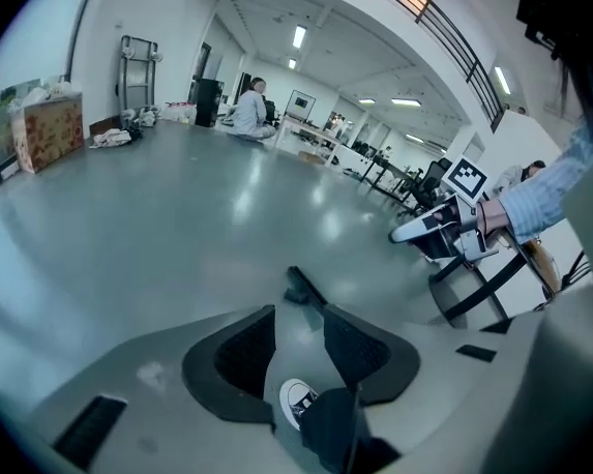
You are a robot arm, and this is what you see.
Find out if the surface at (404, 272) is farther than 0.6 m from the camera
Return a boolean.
true

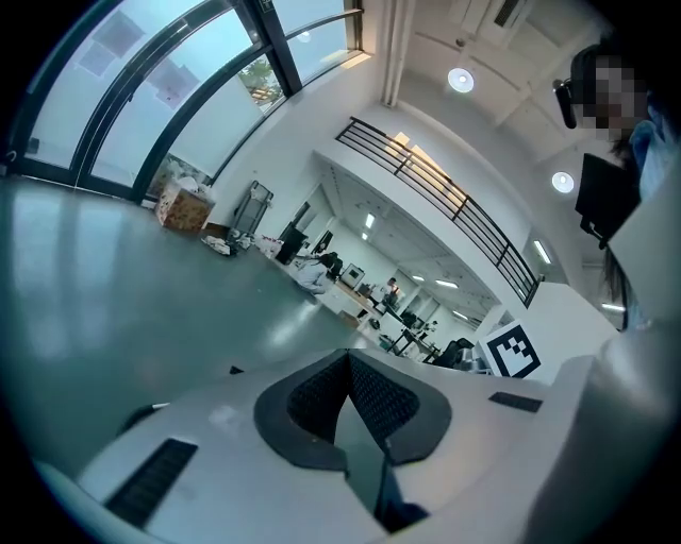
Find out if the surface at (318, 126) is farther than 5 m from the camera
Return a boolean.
false

